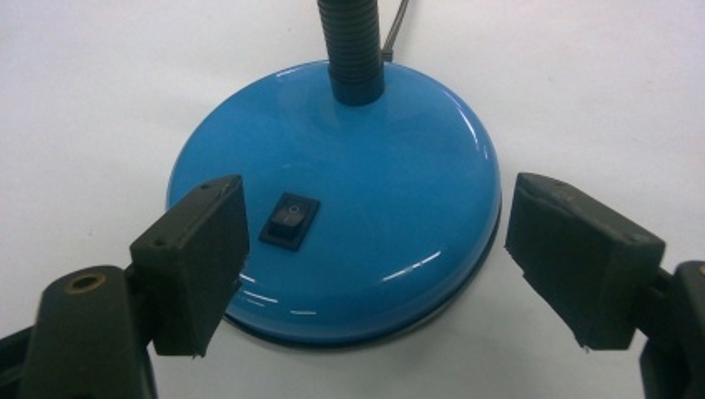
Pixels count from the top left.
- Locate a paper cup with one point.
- I don't see the paper cup anywhere in the frame.
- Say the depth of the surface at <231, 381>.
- The camera is 5 inches from the surface at <231, 381>.
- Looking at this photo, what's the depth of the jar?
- This photo doesn't show any jar.
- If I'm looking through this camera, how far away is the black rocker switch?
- Approximately 5 inches.
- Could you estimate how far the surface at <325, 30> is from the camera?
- About 5 inches.
